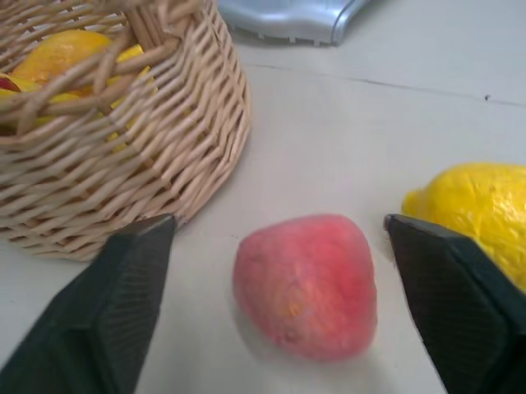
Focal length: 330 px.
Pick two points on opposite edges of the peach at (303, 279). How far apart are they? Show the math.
Physical size ≈ 5.5 cm
Opposite edges: (297, 218), (311, 358)
Size in the image = √((311 − 297)² + (358 − 218)²) = 141 px
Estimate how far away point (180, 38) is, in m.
0.142
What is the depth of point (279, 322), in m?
0.111
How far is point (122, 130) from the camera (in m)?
0.132
